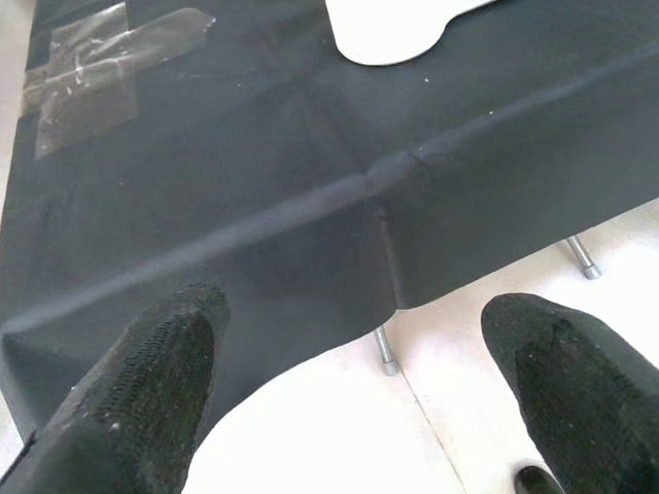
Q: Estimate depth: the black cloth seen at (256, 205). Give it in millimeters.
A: It's roughly 206 mm from the lens.
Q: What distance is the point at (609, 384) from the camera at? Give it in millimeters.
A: I'd say 64 mm.
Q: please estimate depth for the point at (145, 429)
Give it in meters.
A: 0.061 m, roughly.
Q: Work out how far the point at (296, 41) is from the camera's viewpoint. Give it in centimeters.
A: Estimated at 27.5 cm.
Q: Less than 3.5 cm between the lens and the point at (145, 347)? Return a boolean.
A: false
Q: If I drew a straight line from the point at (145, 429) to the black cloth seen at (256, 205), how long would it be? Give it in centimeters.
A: I get 15.3 cm.
